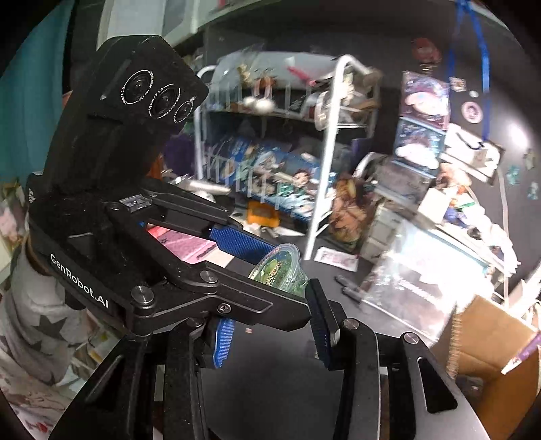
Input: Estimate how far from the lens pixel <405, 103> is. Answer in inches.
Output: 9.5 inches.
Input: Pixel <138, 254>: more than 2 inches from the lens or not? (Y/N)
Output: Y.
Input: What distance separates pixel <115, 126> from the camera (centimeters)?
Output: 6.5 centimeters.
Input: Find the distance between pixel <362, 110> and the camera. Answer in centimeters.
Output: 34.9 centimeters.
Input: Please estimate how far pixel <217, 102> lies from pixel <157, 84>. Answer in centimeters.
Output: 38.4 centimeters.
